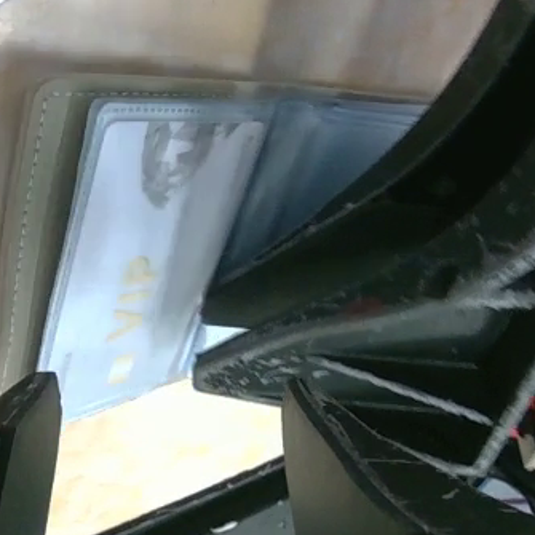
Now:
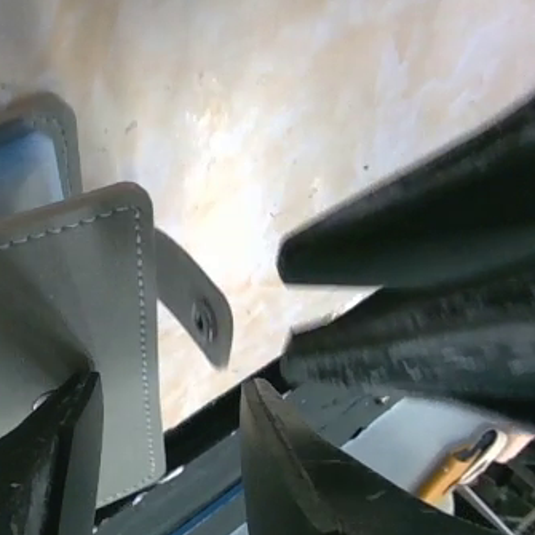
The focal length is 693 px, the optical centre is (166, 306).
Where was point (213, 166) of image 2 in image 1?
hidden
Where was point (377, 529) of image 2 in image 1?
on the gripper
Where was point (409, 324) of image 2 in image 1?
moved
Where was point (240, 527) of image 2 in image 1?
out of view
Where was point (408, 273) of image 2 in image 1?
moved
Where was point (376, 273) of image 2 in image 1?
moved
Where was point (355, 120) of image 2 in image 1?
hidden
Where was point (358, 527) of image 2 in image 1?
on the gripper
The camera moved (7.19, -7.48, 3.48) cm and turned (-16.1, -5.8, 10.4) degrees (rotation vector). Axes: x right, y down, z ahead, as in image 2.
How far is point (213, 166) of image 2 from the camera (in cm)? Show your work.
Same point in image 1: hidden, so can't triangulate
Depth by eye ~ 19.0 cm
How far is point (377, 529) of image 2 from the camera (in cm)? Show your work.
Same point in image 1: it moves with the camera, so can't triangulate
Depth by eye ~ 7.1 cm
